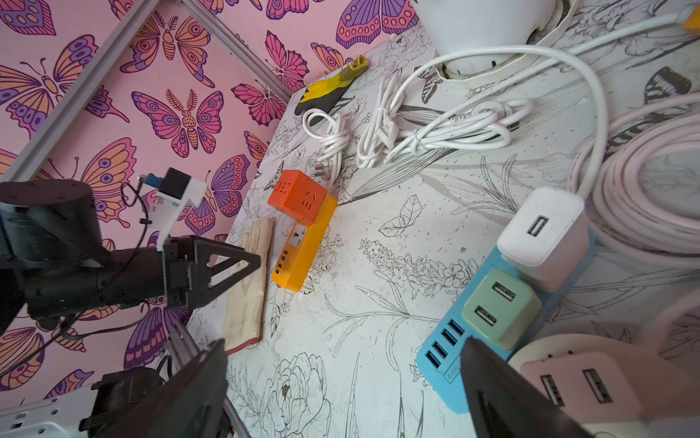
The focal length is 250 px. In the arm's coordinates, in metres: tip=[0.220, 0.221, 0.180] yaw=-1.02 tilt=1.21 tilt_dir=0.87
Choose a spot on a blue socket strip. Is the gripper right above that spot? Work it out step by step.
Blue socket strip: at (444, 364)
Where the gripper would land: (479, 384)
Gap right in the picture ≈ -0.014 m
Gap up in the picture ≈ 0.011 m
Picture right, in the arm's axes = (cos(yaw), sin(yaw)) = (cos(-1.02), sin(-1.02)) = (0.523, -0.852)
Picture up, in the arm's axes = (-sin(yaw), cos(yaw)) = (0.852, 0.523)
Move = gap right × picture right + gap up × picture up = -0.014 × (0.523, -0.852) + 0.011 × (0.852, 0.523) = (0.002, 0.018) m
Target = tip + move = (0.220, 0.221) + (0.002, 0.018) = (0.222, 0.239) m
Length of the move = √(0.002² + 0.018²) = 0.018 m
Lined up (within 0.02 m)? 0.018 < 0.02, so yes
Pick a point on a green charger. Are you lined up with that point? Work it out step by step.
Green charger: at (500, 307)
Where the gripper would land: (479, 384)
Gap right in the picture ≈ 0.044 m
Gap up in the picture ≈ 0.032 m
Picture right, in the arm's axes = (cos(yaw), sin(yaw)) = (cos(-1.02), sin(-1.02)) = (0.523, -0.852)
Picture up, in the arm's axes = (-sin(yaw), cos(yaw)) = (0.852, 0.523)
Move = gap right × picture right + gap up × picture up = 0.044 × (0.523, -0.852) + 0.032 × (0.852, 0.523) = (0.050, -0.021) m
Target = tip + move = (0.220, 0.221) + (0.050, -0.021) = (0.270, 0.200) m
Length of the move = √(0.050² + (-0.021)²) = 0.054 m
Lined up (within 0.02 m)? 0.054 ≥ 0.02, so no
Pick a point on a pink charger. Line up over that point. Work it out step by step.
Pink charger: at (580, 382)
Where the gripper would land: (479, 384)
Gap right in the picture ≈ 0.066 m
Gap up in the picture ≈ -0.005 m
Picture right, in the arm's axes = (cos(yaw), sin(yaw)) = (cos(-1.02), sin(-1.02)) = (0.523, -0.852)
Picture up, in the arm's axes = (-sin(yaw), cos(yaw)) = (0.852, 0.523)
Move = gap right × picture right + gap up × picture up = 0.066 × (0.523, -0.852) + (-0.005) × (0.852, 0.523) = (0.030, -0.059) m
Target = tip + move = (0.220, 0.221) + (0.030, -0.059) = (0.250, 0.162) m
Length of the move = √(0.030² + (-0.059)²) = 0.066 m
Already lined up (within 0.02 m)? 0.066 ≥ 0.02, so no
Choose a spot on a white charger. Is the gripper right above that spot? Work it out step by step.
White charger: at (541, 227)
Where the gripper would land: (479, 384)
Gap right in the picture ≈ 0.079 m
Gap up in the picture ≈ 0.064 m
Picture right, in the arm's axes = (cos(yaw), sin(yaw)) = (cos(-1.02), sin(-1.02)) = (0.523, -0.852)
Picture up, in the arm's axes = (-sin(yaw), cos(yaw)) = (0.852, 0.523)
Move = gap right × picture right + gap up × picture up = 0.079 × (0.523, -0.852) + 0.064 × (0.852, 0.523) = (0.096, -0.034) m
Target = tip + move = (0.220, 0.221) + (0.096, -0.034) = (0.316, 0.187) m
Length of the move = √(0.096² + (-0.034)²) = 0.102 m
Lined up (within 0.02 m)? 0.102 ≥ 0.02, so no
